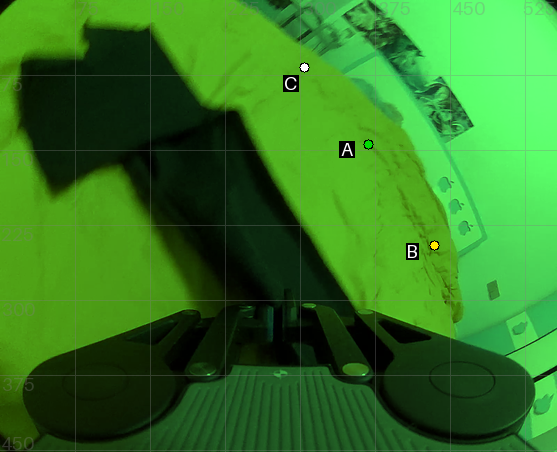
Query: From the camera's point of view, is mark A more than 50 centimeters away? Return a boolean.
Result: true
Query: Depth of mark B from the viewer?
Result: Roughly 110.9 centimeters.
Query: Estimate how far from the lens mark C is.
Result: Its depth is about 70.8 centimeters.
